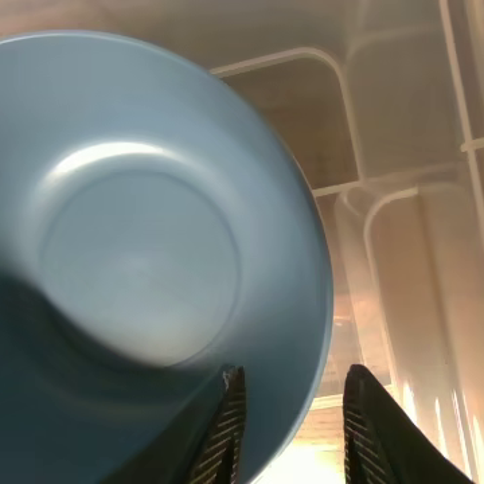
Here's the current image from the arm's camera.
fingertip-to-blue bowl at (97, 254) lateral offset ... 88 mm left
the blue bowl distance to camera ... 198 mm
